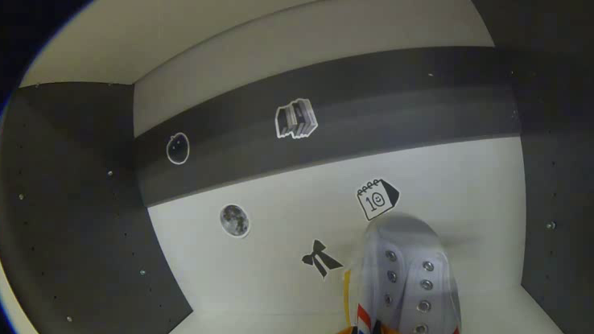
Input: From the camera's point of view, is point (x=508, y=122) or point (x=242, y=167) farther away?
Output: Point (x=242, y=167)
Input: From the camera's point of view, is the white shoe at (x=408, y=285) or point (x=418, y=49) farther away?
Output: Point (x=418, y=49)
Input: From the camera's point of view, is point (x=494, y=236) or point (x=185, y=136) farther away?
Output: Point (x=185, y=136)
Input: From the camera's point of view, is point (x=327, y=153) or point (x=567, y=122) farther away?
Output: Point (x=327, y=153)
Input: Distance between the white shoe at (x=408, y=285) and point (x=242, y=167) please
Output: Around 21.9 cm
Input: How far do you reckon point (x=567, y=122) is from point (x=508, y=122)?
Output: Around 8.5 cm
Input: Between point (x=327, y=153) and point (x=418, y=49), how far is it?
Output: Around 16.0 cm
